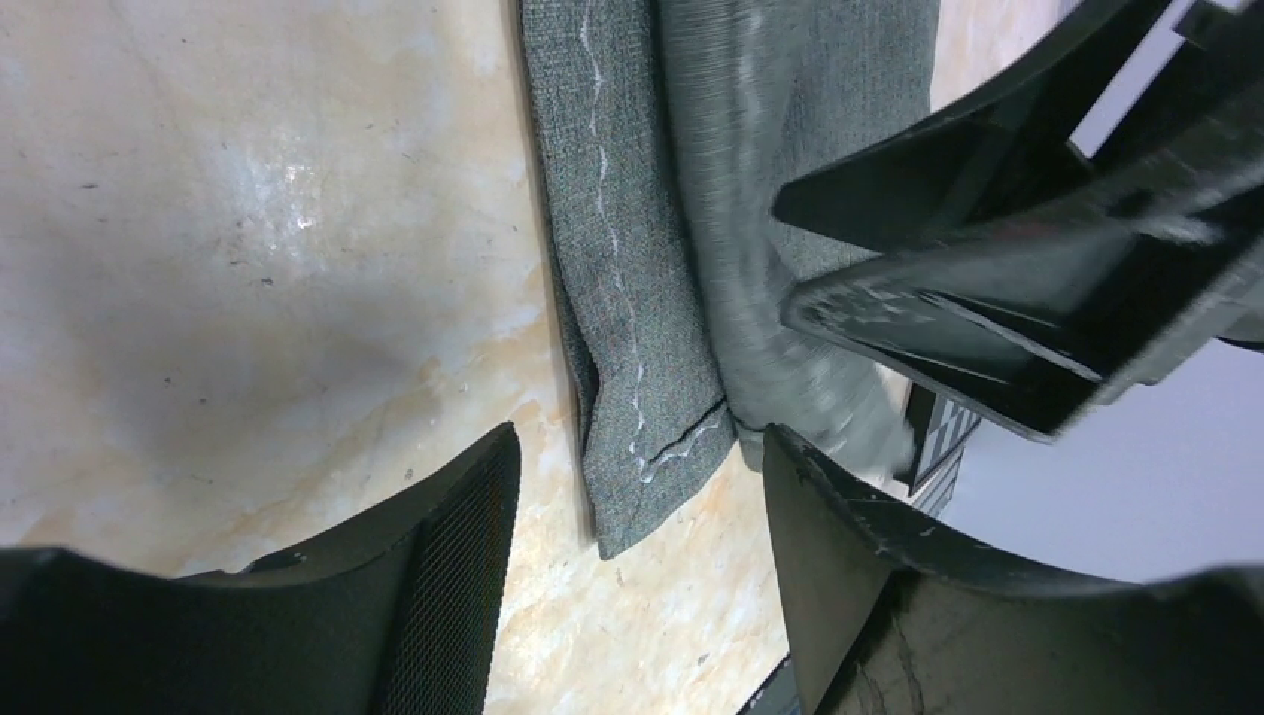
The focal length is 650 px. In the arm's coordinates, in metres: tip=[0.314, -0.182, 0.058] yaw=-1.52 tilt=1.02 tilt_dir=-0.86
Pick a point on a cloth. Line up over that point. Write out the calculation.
Cloth: pixel (853, 48)
Going straight down, the gripper lands at: (514, 396)
Error right in the image: about 0.179 m
Error up in the image: about 0.103 m
Image right, in the arm's axes = (cos(yaw), sin(yaw)) = (cos(-1.52), sin(-1.52)) = (0.051, -0.999)
Image up, in the arm's axes = (-sin(yaw), cos(yaw)) = (0.999, 0.051)
Move = error right * image right + error up * image up = 0.179 * (0.051, -0.999) + 0.103 * (0.999, 0.051) = (0.112, -0.174) m
Target = tip + move = (0.314, -0.182) + (0.112, -0.174) = (0.426, -0.356) m
Distance to move = sqrt(0.112^2 + (-0.174)^2) = 0.207 m
Lined up to begin with (within 0.02 m)? 0.207 >= 0.02, so no
